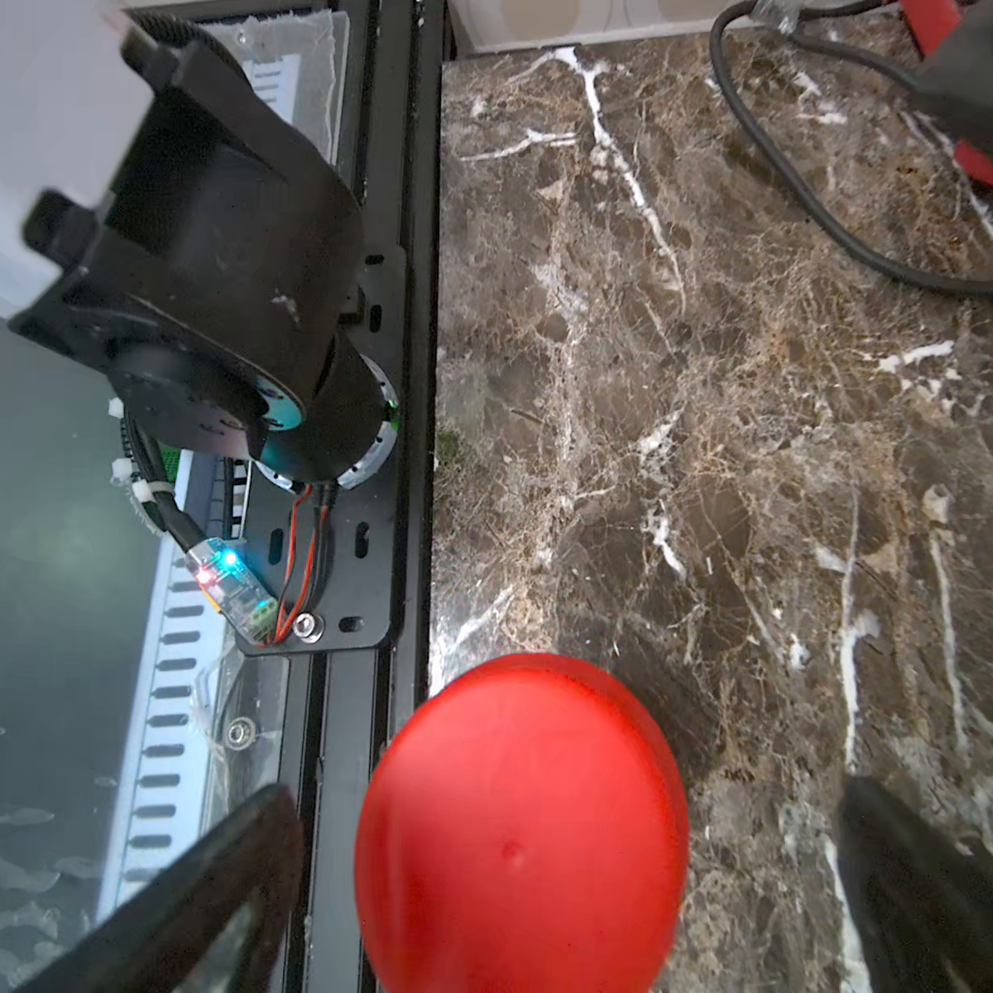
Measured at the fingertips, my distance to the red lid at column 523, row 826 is 0.6 inches.
